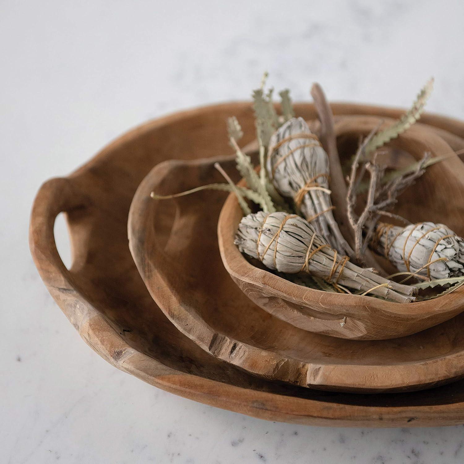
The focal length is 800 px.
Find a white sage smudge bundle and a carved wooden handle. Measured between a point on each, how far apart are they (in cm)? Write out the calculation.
White sage smudge bundle: at (308, 254), depth ≈ 44.4 cm
Carved wooden handle: at (44, 229), depth ≈ 47.5 cm
Gap across the image ≈ 15.4 cm
Depth gap = 47.5 - 44.4 = 3.1 cm
Total distance = √(gap across the image² + depth gap²) = √(15.4² + 3.1²) = 15.7 cm
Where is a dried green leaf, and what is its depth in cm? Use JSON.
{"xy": [252, 178], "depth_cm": 48.2}
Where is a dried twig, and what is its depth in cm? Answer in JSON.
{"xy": [333, 160], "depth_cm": 50.1}
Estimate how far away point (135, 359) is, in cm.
42.1
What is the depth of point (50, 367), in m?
0.49
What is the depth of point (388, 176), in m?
0.50
